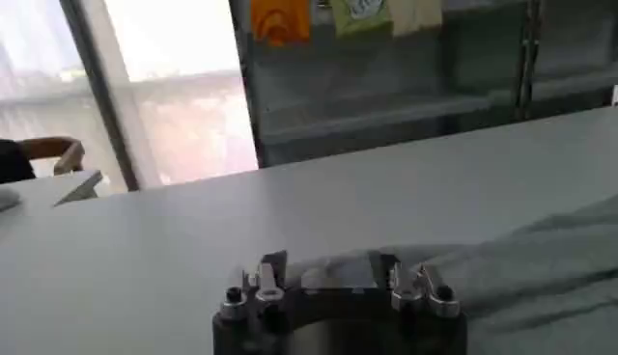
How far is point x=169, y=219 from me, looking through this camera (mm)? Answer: 440 millimetres.
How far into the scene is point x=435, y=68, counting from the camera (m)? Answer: 1.526 metres.
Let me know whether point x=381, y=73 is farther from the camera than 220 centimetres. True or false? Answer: False.
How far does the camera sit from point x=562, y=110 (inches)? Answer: 67.5 inches.
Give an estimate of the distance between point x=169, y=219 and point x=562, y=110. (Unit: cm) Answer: 206.7 centimetres.
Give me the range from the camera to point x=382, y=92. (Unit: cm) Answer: 152.7 centimetres.
